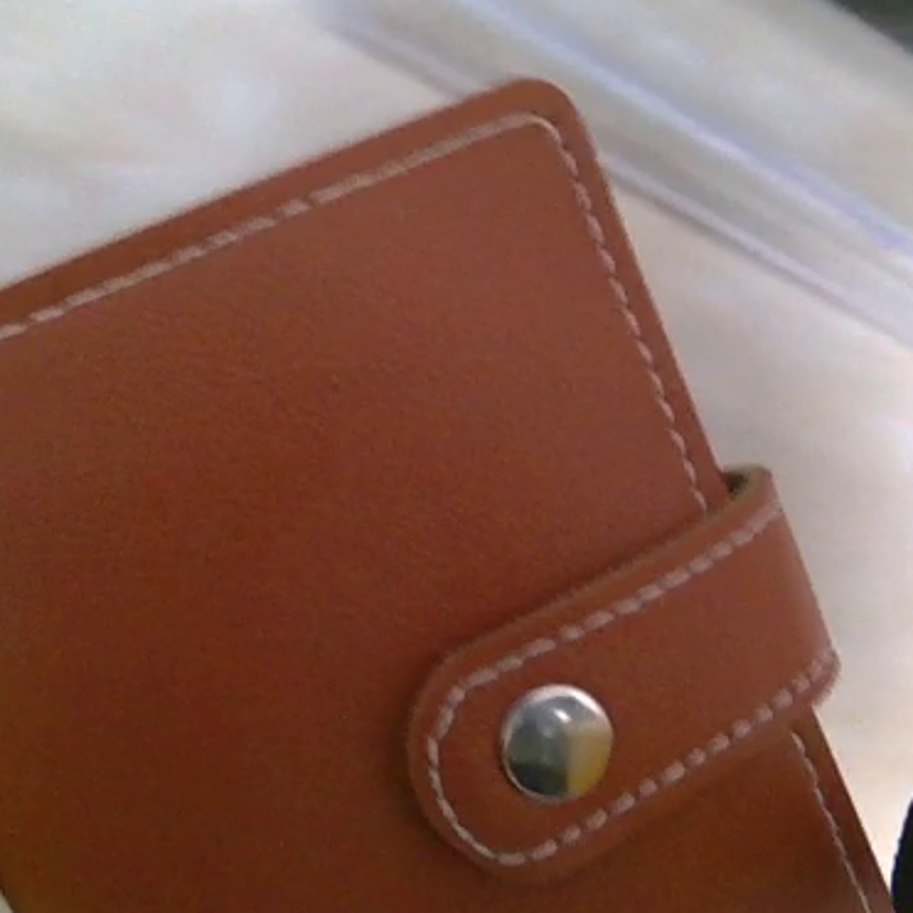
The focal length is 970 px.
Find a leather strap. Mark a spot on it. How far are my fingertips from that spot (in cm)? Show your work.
Where the fingertips would meet: at (449, 833), depth ≈ 9.4 cm
Leather strap: at (700, 645), depth ≈ 7.9 cm
Ahead = object depth - fingertip depth = 7.9 - 9.4 = -1.5 cm
Right of the fingertips ≈ 2.0 cm
Down from the fingertips ≈ -2.1 cm
Total distance = √(ahead² + right² + down²) = √((-1.5)² + 2.0² + (-2.1)²) = 3.3 cm
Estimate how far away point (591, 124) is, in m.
0.103
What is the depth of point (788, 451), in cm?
11.1
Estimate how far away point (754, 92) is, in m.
0.107
